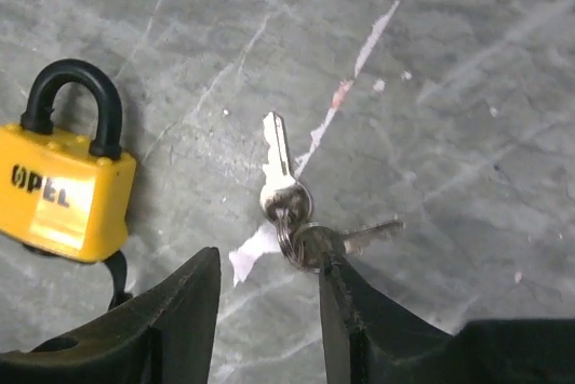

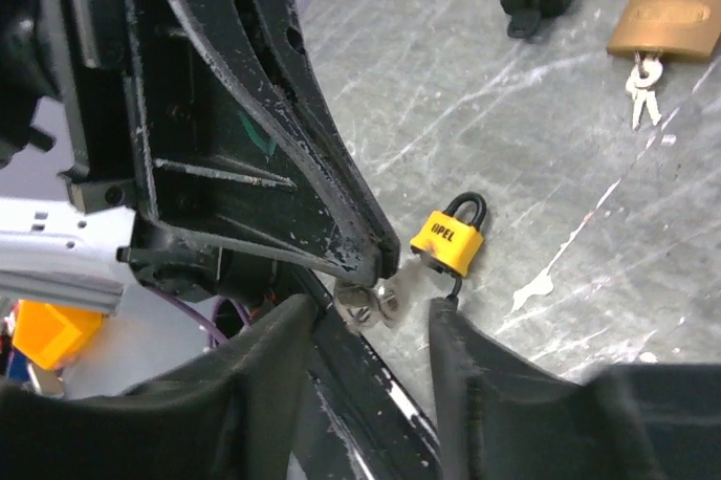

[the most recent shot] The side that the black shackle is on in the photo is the right.
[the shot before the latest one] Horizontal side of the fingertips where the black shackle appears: left
